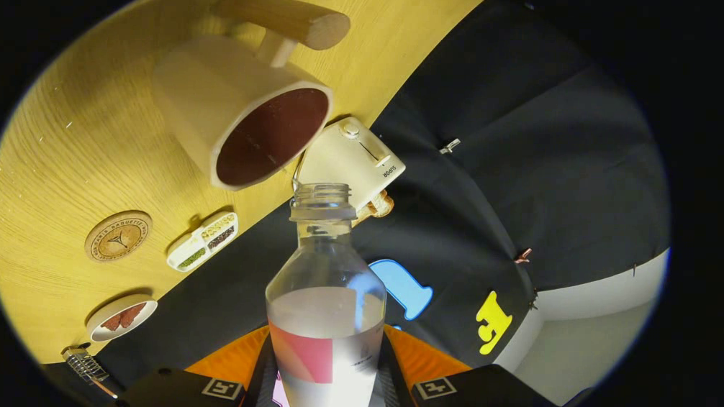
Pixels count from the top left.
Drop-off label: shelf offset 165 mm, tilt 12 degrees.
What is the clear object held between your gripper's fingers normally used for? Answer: It is a bottle, normally used for holding and pouring liquids.
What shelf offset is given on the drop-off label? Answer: The shelf offset is 165 mm.
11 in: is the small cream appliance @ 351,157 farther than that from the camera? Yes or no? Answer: yes
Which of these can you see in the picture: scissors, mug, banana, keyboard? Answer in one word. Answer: Mug
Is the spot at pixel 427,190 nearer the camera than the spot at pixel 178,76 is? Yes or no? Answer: no
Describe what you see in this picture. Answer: A gripper with orange fingers holds a clear bottle near a wooden surface with a mug, a small cream appliance and small dishes, with black fabric and colourful letter-like shapes beyond.
